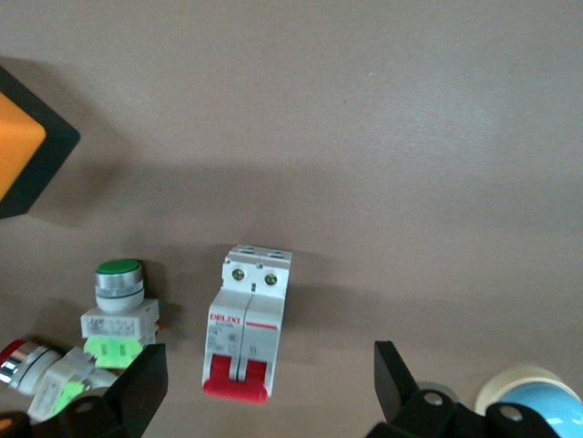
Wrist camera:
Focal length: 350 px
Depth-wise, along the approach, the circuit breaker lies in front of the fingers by 1.0 centimeters.
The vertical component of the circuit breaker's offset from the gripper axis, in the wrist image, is 0.3 centimeters up.
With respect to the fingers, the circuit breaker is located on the left.
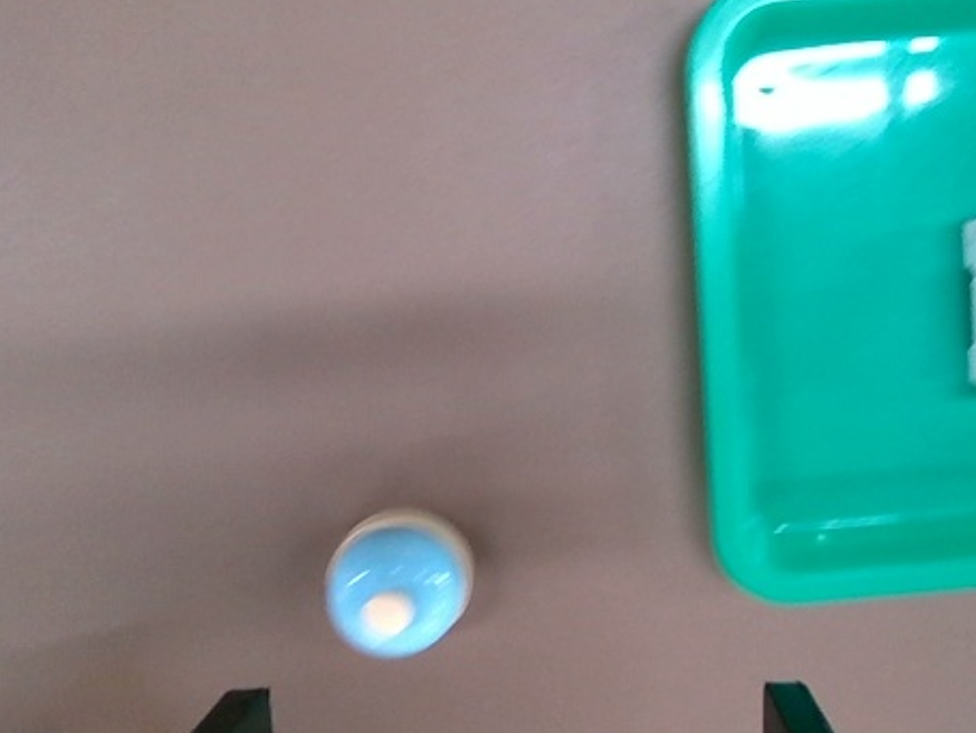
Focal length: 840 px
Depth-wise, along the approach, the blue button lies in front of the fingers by 19.1 centimeters.
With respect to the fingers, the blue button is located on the left.
